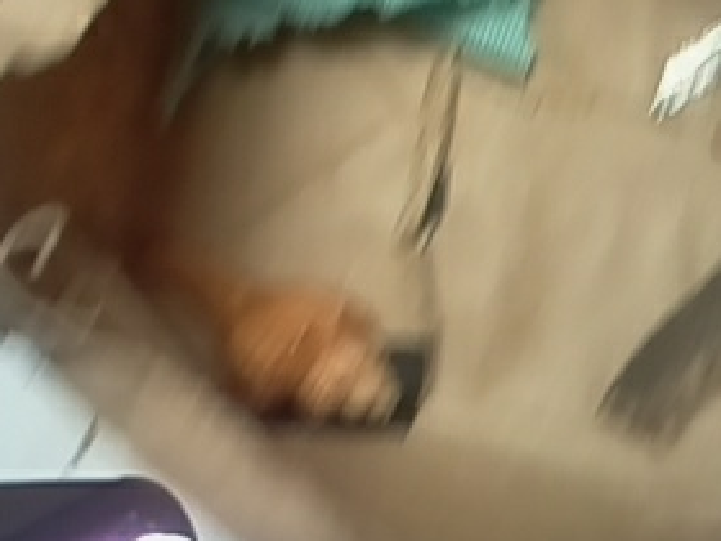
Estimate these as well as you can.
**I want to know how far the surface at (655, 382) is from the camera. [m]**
0.229 metres

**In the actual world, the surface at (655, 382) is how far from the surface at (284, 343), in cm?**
10.2 centimetres

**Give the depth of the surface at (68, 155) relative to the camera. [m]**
0.243 metres

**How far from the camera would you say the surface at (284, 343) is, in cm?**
22.4 centimetres

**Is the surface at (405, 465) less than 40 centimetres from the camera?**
Yes

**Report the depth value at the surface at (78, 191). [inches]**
9.7 inches

